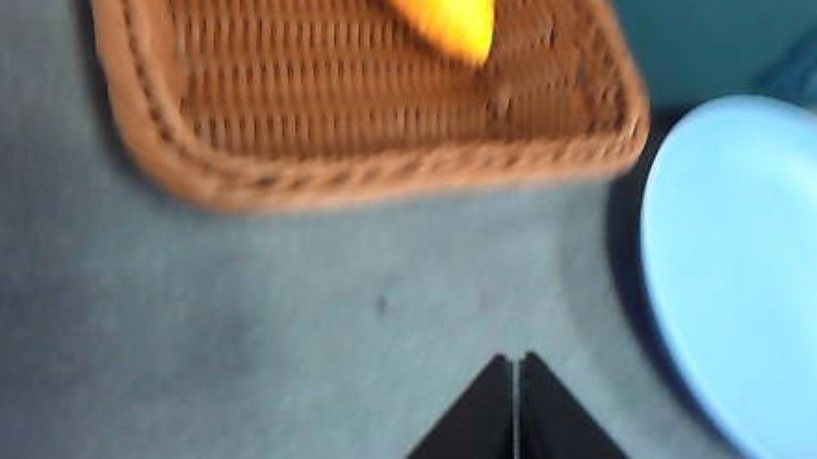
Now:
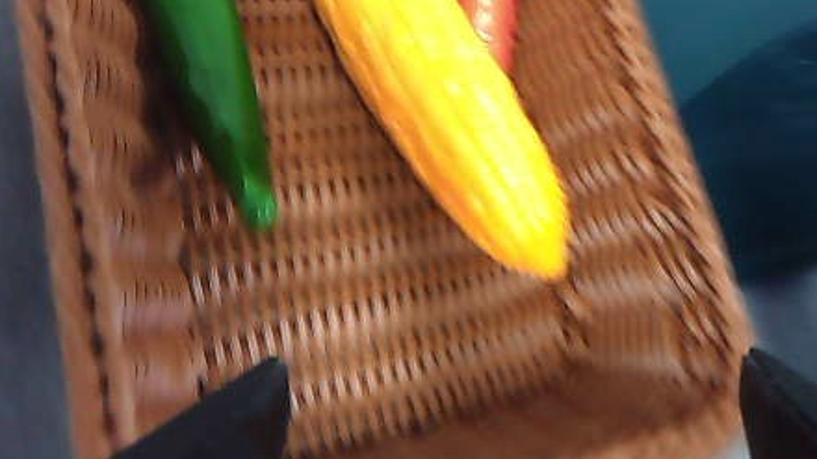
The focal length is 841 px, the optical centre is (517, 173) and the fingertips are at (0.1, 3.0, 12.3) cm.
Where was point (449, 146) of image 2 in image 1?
out of view
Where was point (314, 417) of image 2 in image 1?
[284, 135]
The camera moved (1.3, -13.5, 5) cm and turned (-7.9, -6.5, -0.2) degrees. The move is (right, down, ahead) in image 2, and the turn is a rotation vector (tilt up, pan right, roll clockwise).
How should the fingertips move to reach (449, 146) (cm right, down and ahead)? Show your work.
Match in image 1: out of view, so can't triangulate
Depth: about 27.7 cm
Right of the camera = (x - centre x) * depth / focal length = (449 - 517) * 27.7 / 841 = -2.2 cm
Down from the camera = (y - centre y) * depth / focal length = (146 - 173) * 27.7 / 841 = -0.9 cm
From the fingertips = (right, down, depth) - fingertips = (-2.2, -0.9, 27.7) - (0.1, 3.0, 12.3) = (-2.3, -3.9, 15.4) cm
Is that point where the fingertips would close? no
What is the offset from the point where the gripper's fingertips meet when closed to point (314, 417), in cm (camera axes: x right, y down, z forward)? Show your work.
Match in image 1: (284, 135)
Lens distortion: small
Without the rotation = (284, 135) rotated by (7.9, 6.5, 0.2) degrees = (382, 19)
Shift in y = 19 - 417 = -398 px
Pixels from centre = 19 - 173 = -154 px
Depth = (focal length * move down - pixels from centre * move ahead) / shift = (841 * (-13.5) - (-154) * 5) / (-398) = (-11353.5 - (-770)) / (-398) = -10583.5 / (-398) = 26.6 cm
Right of the camera = (x - centre x) * depth / focal length = (314 - 517) * 26.6 / 841 = -6.4 cm
Down from the camera = (y - centre y) * depth / focal length = (417 - 173) * 26.6 / 841 = 7.7 cm
From the fingertips = (right, down, depth) - fingertips = (-6.4, 7.7, 26.6) - (0.1, 3.0, 12.3) = (-6.5, 4.7, 14.3) cm
Is that point where the fingertips would close? no
